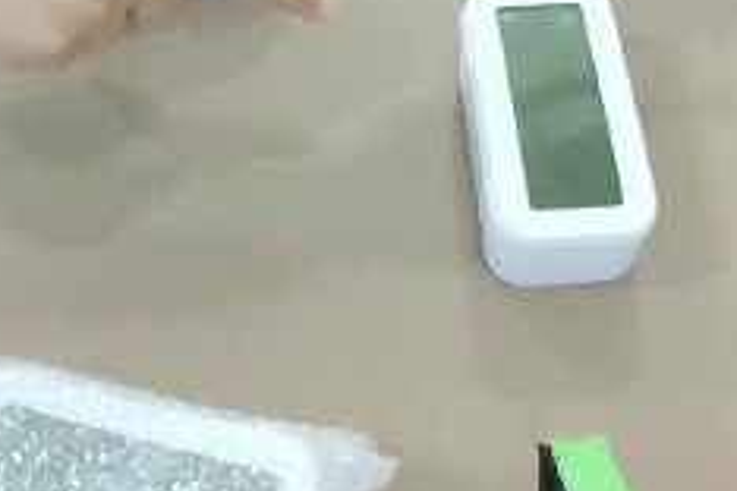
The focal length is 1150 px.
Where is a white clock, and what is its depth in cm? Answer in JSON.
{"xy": [555, 130], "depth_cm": 47.7}
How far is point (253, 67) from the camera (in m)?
0.565
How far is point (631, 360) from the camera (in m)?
0.465
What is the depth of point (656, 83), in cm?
53.6
